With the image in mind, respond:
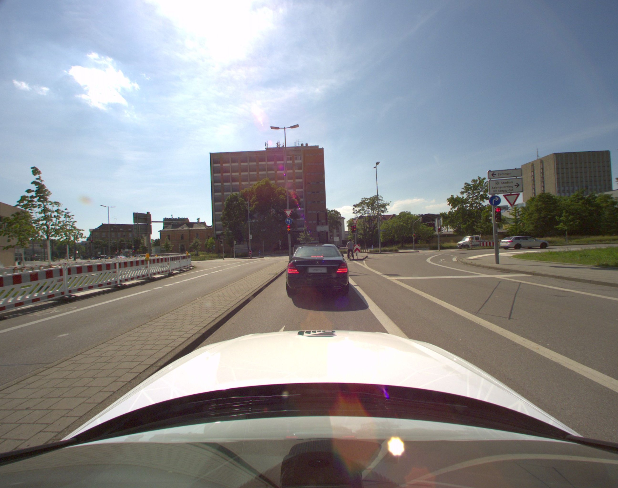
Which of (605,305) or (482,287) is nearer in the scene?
(605,305)

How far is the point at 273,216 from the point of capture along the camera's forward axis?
57.9 metres

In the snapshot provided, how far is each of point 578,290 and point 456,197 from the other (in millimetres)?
54601

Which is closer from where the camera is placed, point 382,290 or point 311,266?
point 311,266

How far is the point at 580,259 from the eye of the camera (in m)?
11.8

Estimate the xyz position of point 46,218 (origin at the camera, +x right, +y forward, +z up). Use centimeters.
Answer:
(-1358, 1179, 120)

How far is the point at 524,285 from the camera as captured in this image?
751cm

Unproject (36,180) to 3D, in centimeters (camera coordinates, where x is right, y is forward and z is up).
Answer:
(-1351, 1129, 301)

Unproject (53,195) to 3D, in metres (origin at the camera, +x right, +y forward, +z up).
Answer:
(-13.22, 11.77, 2.38)

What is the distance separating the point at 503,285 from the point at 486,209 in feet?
174

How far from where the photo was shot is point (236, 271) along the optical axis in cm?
1389

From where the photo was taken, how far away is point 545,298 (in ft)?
19.2

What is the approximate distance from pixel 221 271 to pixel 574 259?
757 inches

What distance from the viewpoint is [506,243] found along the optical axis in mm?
24817

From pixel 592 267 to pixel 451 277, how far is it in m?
6.03

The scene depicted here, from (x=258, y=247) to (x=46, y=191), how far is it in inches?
2467

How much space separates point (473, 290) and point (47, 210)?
63.6 feet

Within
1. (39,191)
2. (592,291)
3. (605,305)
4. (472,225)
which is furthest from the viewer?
(472,225)

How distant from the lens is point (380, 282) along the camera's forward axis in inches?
346

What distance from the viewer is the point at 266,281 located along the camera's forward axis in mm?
8853

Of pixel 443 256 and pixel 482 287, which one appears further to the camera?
pixel 443 256

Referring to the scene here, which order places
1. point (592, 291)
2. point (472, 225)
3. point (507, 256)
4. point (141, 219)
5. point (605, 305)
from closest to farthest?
point (605, 305) → point (592, 291) → point (507, 256) → point (141, 219) → point (472, 225)

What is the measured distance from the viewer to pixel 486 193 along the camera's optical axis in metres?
13.0
